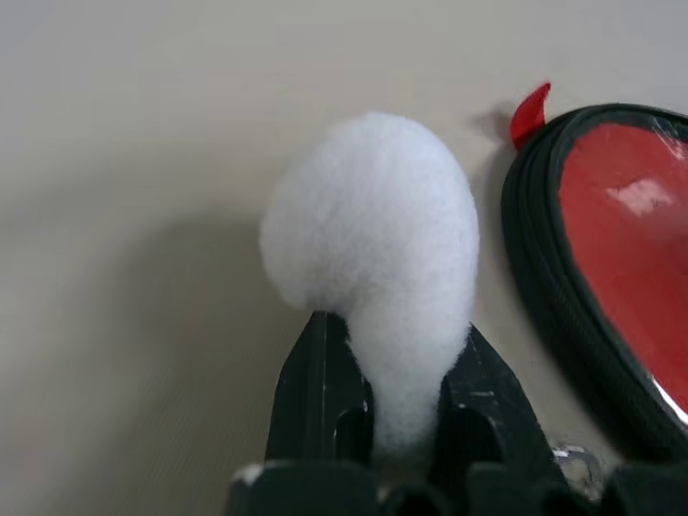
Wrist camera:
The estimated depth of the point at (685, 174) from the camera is 181 mm.
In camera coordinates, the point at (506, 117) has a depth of 180 mm.
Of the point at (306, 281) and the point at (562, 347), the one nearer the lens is the point at (306, 281).
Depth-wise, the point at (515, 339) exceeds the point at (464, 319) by 61 mm.
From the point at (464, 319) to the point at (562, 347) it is 74 mm.
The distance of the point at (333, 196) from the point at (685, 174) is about 190 mm.
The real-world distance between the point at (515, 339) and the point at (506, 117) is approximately 102 mm.
